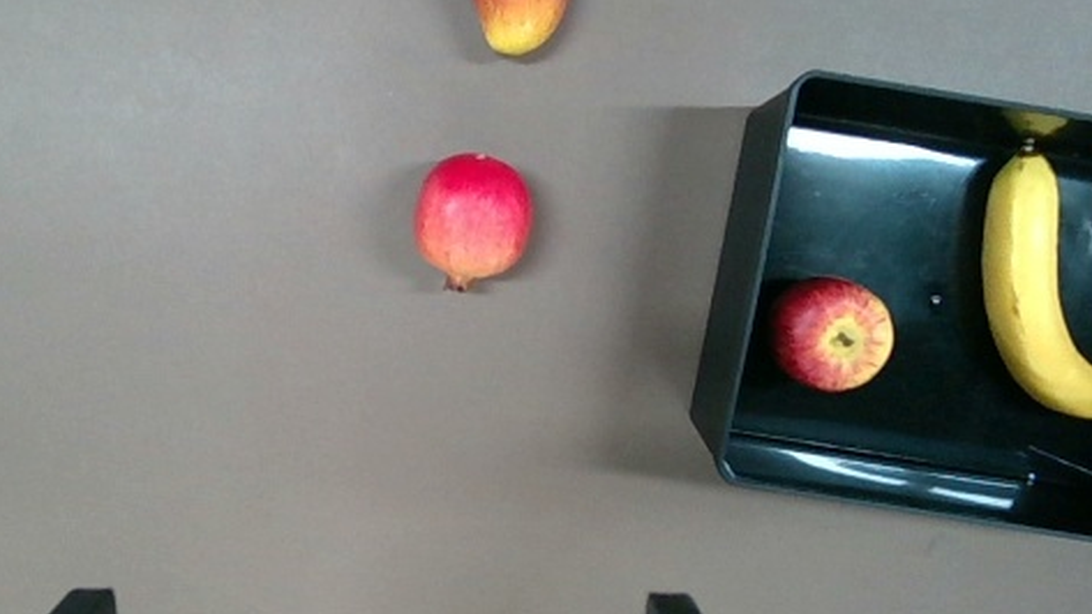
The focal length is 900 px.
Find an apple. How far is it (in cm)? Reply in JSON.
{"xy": [832, 331], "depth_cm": 54.3}
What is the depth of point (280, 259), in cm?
61.7
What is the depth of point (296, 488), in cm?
63.8
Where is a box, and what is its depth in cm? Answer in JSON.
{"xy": [862, 174], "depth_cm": 60.1}
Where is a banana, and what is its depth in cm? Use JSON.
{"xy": [1046, 365], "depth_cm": 57.3}
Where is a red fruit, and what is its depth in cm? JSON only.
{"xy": [472, 220], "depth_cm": 54.3}
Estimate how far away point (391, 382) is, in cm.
62.7
